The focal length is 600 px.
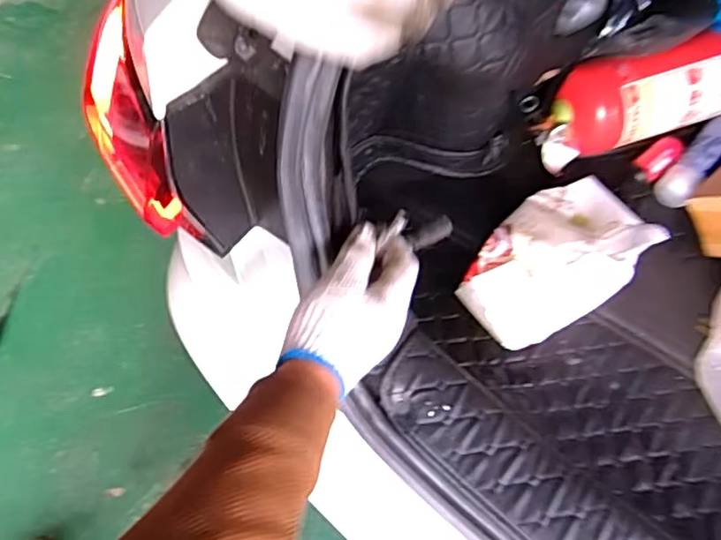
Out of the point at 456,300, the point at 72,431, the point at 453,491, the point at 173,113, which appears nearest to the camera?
the point at 173,113

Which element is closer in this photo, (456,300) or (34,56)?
(456,300)

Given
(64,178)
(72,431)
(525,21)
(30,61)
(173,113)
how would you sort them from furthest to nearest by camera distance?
(30,61) > (64,178) > (72,431) > (525,21) > (173,113)

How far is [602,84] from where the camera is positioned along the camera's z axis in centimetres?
81.9

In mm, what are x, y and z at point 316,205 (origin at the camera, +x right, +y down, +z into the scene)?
(-33, -49, 452)

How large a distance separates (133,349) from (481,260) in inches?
33.51

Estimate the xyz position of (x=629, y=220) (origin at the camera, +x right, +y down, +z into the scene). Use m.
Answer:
(0.347, -0.064, 0.775)

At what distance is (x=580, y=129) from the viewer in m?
0.867

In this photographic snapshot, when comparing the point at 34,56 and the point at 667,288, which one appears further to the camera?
the point at 34,56

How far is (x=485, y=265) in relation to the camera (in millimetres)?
792

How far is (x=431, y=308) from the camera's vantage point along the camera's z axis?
31.39 inches

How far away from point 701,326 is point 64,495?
3.786ft

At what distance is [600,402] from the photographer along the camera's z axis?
0.750 m

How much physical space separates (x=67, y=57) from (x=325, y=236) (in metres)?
1.477

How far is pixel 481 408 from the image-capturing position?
62.7cm

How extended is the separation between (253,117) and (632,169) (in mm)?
638

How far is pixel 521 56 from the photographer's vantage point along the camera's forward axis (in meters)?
0.737

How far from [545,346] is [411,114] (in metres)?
0.353

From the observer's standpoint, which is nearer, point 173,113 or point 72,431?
point 173,113

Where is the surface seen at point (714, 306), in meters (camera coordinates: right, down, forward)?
(0.473, 0.049, 0.804)

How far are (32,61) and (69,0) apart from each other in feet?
1.120

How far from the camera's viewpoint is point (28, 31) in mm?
1698

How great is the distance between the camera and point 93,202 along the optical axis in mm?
1450
